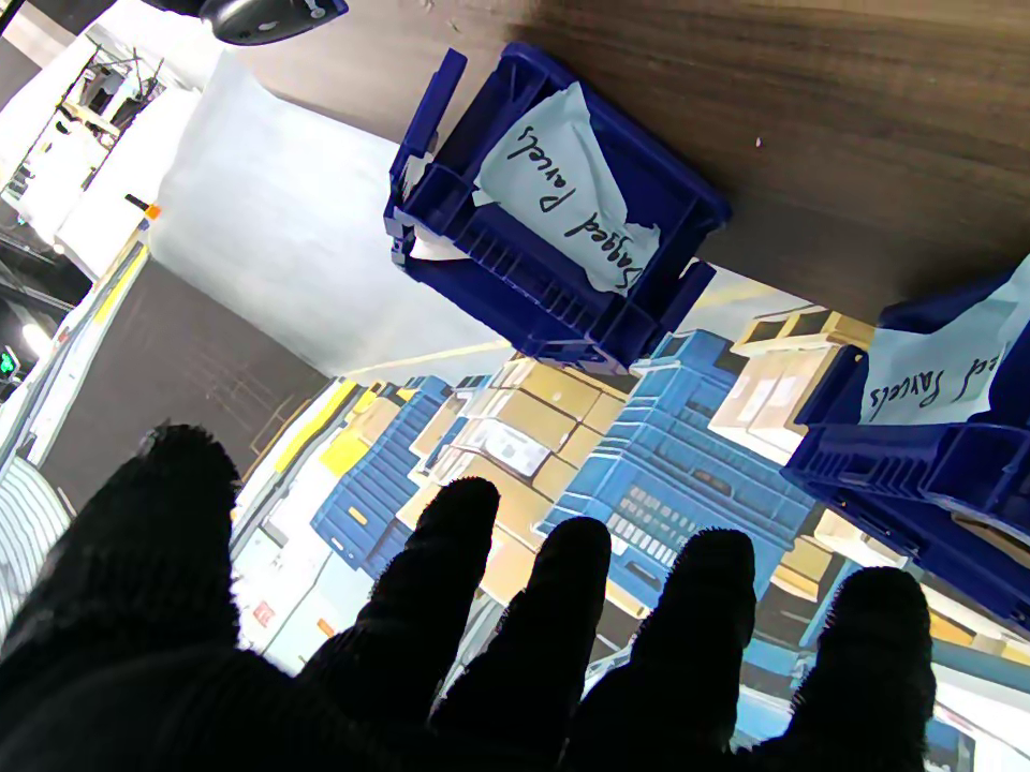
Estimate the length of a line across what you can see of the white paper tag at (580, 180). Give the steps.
Actual span ~ 11.8 cm
Opposite edges: (508, 130), (659, 236)
Span in the image = sqrt((659 - 508)**2 + (236 - 130)**2) = 184 px
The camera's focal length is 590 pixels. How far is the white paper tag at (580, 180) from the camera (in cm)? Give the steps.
Depth = focal length * actual span / span in the image = 590 * 11.8 / 184 = 37.8 cm
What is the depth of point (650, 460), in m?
0.548
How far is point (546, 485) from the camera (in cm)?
57.3
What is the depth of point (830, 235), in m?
0.377
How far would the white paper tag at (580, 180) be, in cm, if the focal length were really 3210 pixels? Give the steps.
Depth = focal length * actual span / span in the image = 3210 * 11.8 / 184 = 205.9 cm
